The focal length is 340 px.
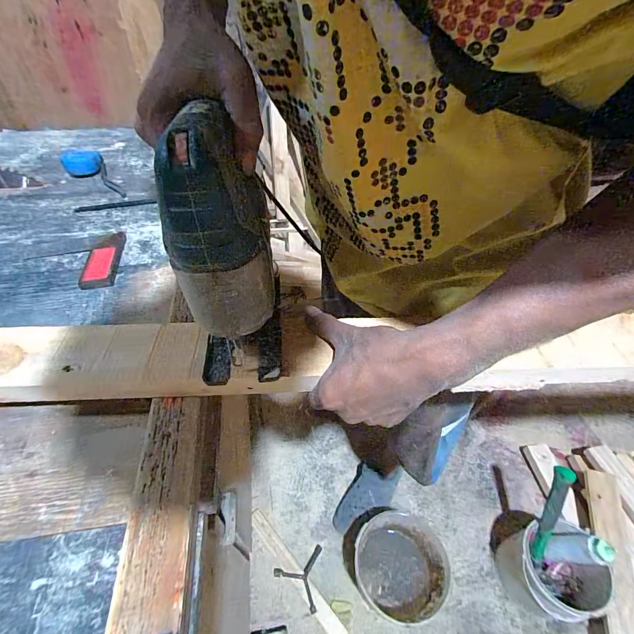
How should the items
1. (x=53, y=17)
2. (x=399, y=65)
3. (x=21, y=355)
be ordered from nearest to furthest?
(x=399, y=65)
(x=21, y=355)
(x=53, y=17)

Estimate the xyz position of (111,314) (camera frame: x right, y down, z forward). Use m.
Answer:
(-0.266, -0.004, 0.439)

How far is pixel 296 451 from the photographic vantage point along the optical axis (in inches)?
42.53

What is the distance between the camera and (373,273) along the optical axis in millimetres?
387

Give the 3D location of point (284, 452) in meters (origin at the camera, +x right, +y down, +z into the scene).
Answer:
(-0.103, 0.431, 1.079)

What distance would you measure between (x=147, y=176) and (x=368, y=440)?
868 millimetres

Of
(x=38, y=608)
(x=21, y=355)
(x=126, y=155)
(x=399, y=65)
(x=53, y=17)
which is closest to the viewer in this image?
(x=399, y=65)

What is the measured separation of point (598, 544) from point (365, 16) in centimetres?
102.5

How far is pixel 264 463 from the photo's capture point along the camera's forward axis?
105.0cm

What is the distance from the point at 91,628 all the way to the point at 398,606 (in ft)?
2.629

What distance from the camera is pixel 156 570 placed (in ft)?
0.770

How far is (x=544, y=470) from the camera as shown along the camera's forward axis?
1.002m

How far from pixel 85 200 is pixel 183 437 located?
551 millimetres

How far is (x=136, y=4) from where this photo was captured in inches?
46.02

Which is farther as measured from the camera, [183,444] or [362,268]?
[362,268]

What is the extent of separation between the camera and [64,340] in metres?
0.329

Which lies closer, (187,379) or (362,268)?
(187,379)

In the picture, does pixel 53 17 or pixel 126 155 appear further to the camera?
pixel 53 17

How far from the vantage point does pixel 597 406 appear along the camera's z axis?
122.0 cm

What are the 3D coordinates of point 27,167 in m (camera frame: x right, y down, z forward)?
(-0.597, -0.308, 0.699)

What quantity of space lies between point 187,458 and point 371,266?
259 mm

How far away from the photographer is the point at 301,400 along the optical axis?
3.836 ft

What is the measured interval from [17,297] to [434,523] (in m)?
1.071
